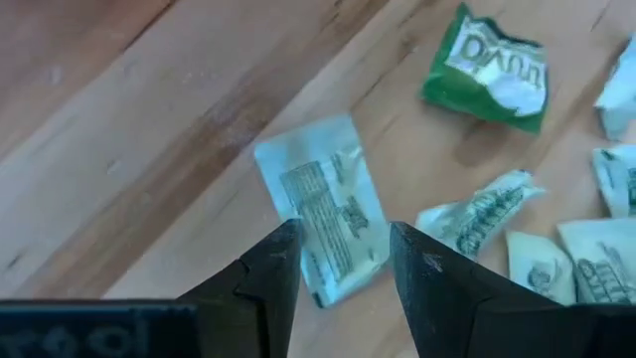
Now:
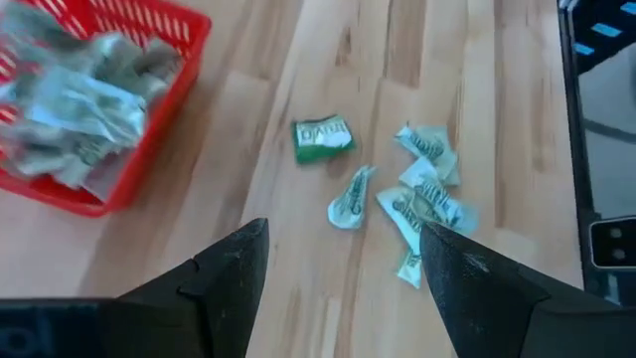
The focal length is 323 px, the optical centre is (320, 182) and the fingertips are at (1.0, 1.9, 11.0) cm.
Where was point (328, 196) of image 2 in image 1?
[435, 192]
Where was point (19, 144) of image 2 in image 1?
out of view
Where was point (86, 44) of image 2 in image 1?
out of view
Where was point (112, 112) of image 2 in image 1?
out of view
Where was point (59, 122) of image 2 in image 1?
out of view
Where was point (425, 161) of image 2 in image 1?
[628, 231]
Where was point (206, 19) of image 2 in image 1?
out of view
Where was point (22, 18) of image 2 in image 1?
out of view
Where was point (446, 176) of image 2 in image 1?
out of view
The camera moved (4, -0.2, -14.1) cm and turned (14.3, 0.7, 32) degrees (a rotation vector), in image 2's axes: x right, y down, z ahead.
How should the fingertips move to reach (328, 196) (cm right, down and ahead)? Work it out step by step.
In image 1: (435, 192)
Lens distortion: small
With the camera's turn undone = (435, 192) rotated by (-14.3, -0.7, -32) degrees = (442, 207)
Parallax in x = 442 - 328 = 114 px
Pixels from centre = 442 - 320 = 122 px
Depth = (focal length * move right - pixels from centre * move ahead) / parallax = (323 * 4 - 122 * (-14.1)) / 114 = (1292 - (-1720.2)) / 114 = 3012.2 / 114 = 26.4 cm
Right of the camera = (x - centre x) * depth / focal length = (328 - 320) * 26.4 / 323 = 0.7 cm
Down from the camera = (y - centre y) * depth / focal length = (196 - 182) * 26.4 / 323 = 1.1 cm
Offset = (right, down, depth) - fingertips = (0.7, 1.1, 26.4) - (1.0, 1.9, 11.0) = (-0.3, -0.8, 15.4) cm
If I closed now, would that point be between the fingertips? no
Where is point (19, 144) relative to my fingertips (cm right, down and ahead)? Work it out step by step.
In image 1: out of view, so can't triangulate
Depth by eye ~ 19.5 cm
Right of the camera ~ -18.4 cm
Down from the camera ~ -2.3 cm
Offset = (right, down, depth) - fingertips = (-18.4, -2.3, 19.5) - (1.0, 1.9, 11.0) = (-19.4, -4.2, 8.5) cm
If I closed now, would that point be between the fingertips? no
